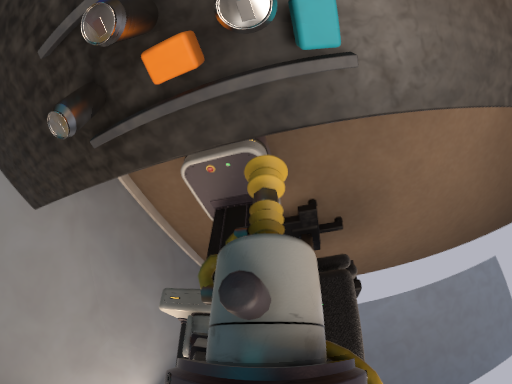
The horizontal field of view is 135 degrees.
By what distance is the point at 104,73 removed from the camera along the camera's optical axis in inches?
11.61

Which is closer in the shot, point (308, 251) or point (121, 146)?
point (308, 251)

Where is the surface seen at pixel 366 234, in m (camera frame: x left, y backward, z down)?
(-1.109, -1.966, 0.426)

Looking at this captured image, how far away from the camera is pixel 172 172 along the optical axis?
4.787 feet

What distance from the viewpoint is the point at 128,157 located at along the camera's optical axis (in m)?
0.439

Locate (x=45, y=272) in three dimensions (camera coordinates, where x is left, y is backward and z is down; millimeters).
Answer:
(1093, -695, 418)

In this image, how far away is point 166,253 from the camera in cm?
181.9

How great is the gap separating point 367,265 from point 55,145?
10.190ft

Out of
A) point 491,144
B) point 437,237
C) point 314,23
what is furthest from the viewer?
point 437,237

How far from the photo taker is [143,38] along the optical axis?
0.856ft

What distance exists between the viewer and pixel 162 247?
178.3cm

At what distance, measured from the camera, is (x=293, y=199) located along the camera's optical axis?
1623 mm

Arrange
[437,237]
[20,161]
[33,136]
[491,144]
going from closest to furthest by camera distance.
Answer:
[33,136]
[20,161]
[491,144]
[437,237]

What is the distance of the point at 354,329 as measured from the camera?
87.3cm

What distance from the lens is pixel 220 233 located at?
1.175 meters

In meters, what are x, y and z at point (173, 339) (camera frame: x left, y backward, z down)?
(0.739, -1.543, 1.321)

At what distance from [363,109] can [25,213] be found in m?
1.415

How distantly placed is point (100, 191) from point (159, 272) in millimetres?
853

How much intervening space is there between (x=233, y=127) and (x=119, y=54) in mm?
258

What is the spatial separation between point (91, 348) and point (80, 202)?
0.907 metres

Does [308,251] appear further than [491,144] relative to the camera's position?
No

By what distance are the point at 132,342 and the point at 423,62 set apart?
6.421 ft
